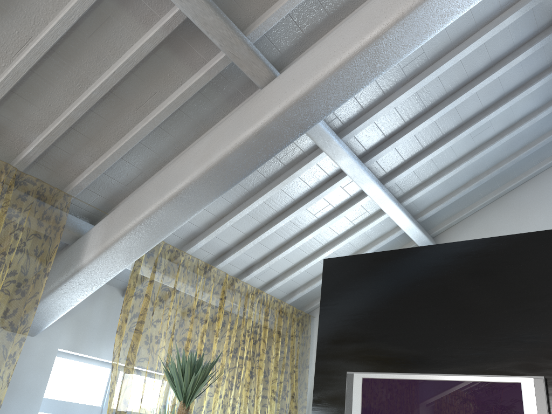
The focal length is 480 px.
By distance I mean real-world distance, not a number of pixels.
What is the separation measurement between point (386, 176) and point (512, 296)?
174 cm

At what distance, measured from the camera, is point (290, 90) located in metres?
2.99

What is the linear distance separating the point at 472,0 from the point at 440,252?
179 cm

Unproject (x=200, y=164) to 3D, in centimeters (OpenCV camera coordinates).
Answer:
(-51, -28, 322)

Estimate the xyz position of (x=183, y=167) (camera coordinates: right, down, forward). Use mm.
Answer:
(-647, -272, 3327)

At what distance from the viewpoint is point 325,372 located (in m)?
3.80

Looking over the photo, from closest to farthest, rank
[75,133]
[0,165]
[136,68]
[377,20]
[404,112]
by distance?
[377,20]
[136,68]
[75,133]
[404,112]
[0,165]

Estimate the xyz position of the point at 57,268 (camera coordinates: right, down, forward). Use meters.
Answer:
(-1.71, 0.48, 3.75)

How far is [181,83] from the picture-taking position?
332 centimetres

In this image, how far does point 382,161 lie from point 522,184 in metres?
1.88

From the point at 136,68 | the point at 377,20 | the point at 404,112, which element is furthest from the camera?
the point at 404,112

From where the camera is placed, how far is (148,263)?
9.91m

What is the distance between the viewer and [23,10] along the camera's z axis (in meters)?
2.72

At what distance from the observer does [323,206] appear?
472 centimetres

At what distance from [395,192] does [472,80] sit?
52.2 inches

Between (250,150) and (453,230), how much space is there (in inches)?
128

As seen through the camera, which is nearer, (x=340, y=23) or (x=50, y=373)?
(x=340, y=23)

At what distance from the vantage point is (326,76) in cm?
289

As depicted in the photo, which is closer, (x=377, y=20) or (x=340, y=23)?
(x=377, y=20)

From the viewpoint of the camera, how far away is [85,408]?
14.7ft

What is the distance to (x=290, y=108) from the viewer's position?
2995mm

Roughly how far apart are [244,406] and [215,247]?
1340 centimetres

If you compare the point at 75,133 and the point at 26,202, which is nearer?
the point at 75,133
